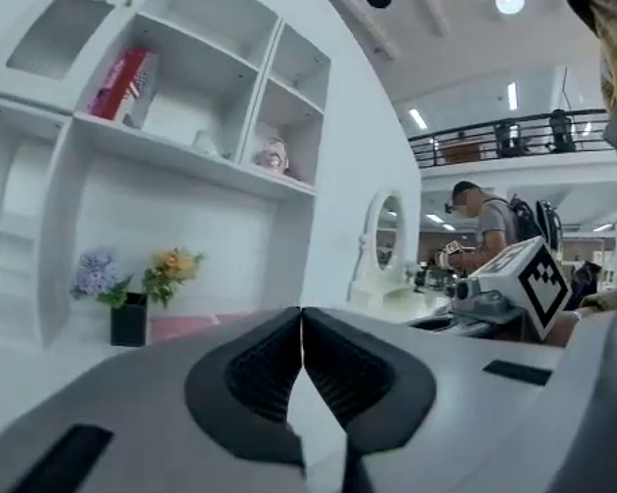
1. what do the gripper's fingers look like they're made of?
they look like black rubber or plastic with a textured inner surface.
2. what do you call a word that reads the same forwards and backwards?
it's called a palindrome, like "level".
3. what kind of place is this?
it's a big bright indoor room with a railed balcony level and white shelving.
4. What's the z-distance of the surface at (386, 70) from the camera in cm?
About 348.6 cm
5. Can you see whether the surface at (456, 119) or the surface at (188, 210) is farther from the camera?
The surface at (456, 119)
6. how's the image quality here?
bright but a bit soft, with wide-angle distortion
7. Out of the surface at (452, 143) and the surface at (204, 311), which one is the farther away?
The surface at (452, 143)
8. hey which is further back, the spot at pixel (125, 84) or the surface at (280, 146)
The surface at (280, 146)
